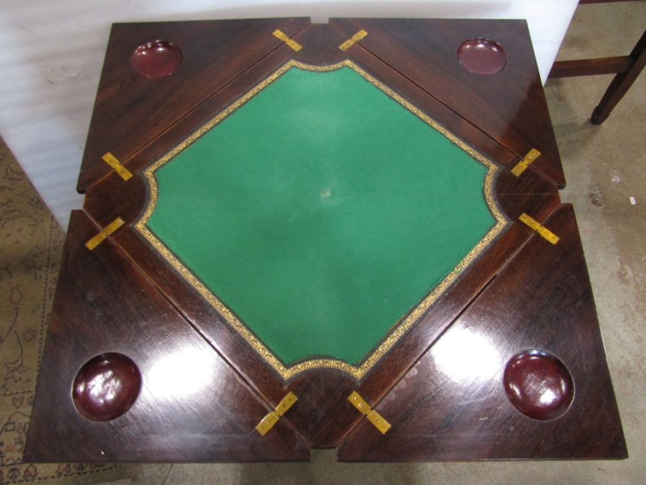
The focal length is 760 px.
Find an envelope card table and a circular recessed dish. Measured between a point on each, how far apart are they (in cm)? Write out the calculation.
Envelope card table: pixel (323, 253), depth ≈ 108.2 cm
Circular recessed dish: pixel (538, 385), depth ≈ 99.7 cm
Gap across the image ≈ 32.7 cm
Depth gap = 108.2 − 99.7 = 8.5 cm
Straight-line distance = √(gap across the image² + depth gap²) = √(32.7² + 8.5²) = 33.8 cm
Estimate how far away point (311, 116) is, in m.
1.192
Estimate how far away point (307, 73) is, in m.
1.227
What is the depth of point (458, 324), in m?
1.033
